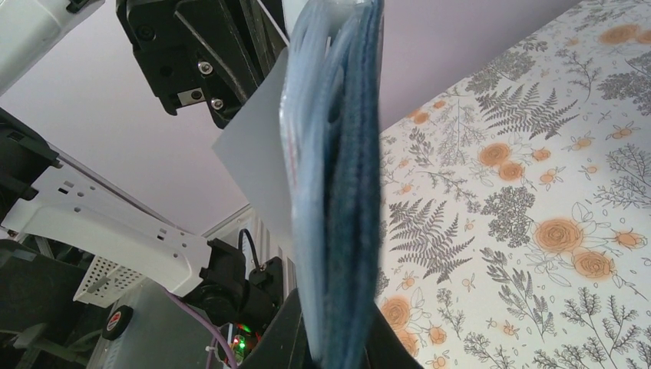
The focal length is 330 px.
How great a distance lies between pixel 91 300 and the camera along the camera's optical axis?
2.843 ft

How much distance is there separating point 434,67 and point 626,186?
0.379 meters

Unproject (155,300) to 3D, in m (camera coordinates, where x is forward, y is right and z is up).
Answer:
(0.743, -0.389, -0.257)

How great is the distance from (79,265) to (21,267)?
37.7 cm

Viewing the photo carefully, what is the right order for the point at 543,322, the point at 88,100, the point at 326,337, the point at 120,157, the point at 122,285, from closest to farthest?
1. the point at 326,337
2. the point at 543,322
3. the point at 88,100
4. the point at 120,157
5. the point at 122,285

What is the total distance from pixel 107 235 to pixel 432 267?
36.9 cm

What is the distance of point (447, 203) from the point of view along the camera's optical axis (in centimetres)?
44.6

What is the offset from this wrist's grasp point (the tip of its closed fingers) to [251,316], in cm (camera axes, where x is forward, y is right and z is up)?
(37.0, -10.9, -14.8)

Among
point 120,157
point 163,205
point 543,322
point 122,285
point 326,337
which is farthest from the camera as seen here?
point 122,285

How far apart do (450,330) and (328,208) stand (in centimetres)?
33.8

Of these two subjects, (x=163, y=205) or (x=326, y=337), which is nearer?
(x=326, y=337)

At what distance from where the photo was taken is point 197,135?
2.128 feet

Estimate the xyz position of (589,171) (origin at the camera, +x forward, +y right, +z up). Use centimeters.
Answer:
(35.9, 28.9, 1.7)

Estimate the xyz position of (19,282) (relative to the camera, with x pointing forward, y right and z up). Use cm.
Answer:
(175.1, -164.7, -50.9)

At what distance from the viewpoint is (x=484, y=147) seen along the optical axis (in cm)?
46.7

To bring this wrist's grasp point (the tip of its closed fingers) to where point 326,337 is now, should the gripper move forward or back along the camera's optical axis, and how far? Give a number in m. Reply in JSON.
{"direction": "back", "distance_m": 0.030}

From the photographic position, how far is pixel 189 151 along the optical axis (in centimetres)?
66.9

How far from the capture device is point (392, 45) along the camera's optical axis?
58.5 centimetres

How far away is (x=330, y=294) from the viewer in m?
0.067

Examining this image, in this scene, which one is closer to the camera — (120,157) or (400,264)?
(400,264)

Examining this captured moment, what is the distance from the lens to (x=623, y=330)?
0.871 ft

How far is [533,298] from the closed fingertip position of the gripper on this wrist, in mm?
306

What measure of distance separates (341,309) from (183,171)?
2.312 ft

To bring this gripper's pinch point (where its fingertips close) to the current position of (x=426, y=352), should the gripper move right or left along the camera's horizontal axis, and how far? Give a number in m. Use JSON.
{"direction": "right", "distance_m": 0.103}

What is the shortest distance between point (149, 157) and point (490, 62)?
675 mm

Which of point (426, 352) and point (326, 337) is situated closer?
point (326, 337)

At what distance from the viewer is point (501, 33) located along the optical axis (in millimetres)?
592
